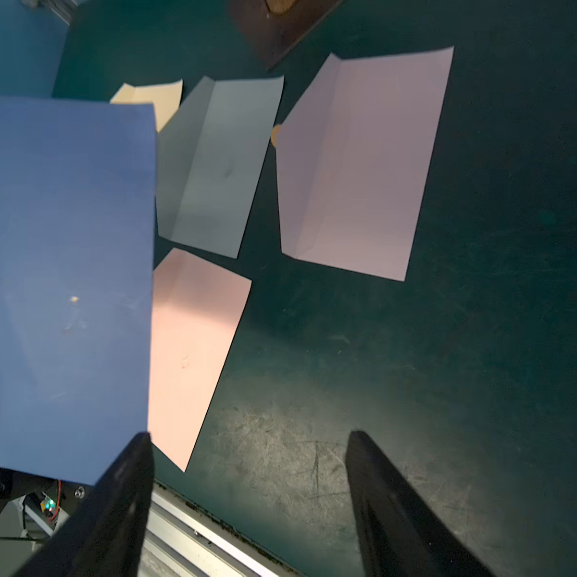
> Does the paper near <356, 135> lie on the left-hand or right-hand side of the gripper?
Right.
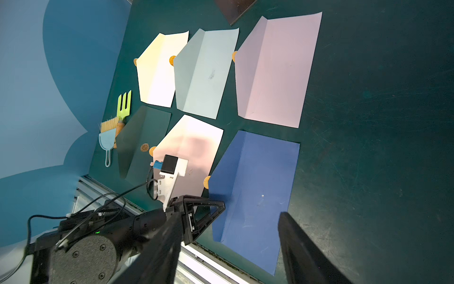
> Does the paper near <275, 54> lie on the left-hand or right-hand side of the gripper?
Right.
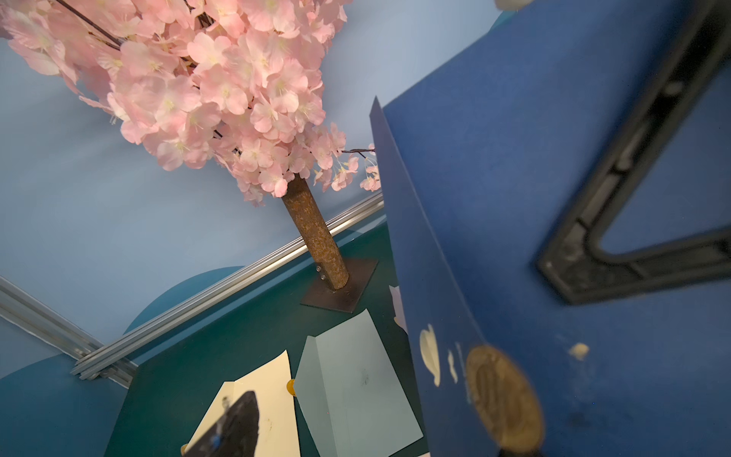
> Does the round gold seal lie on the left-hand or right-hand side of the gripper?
Right.
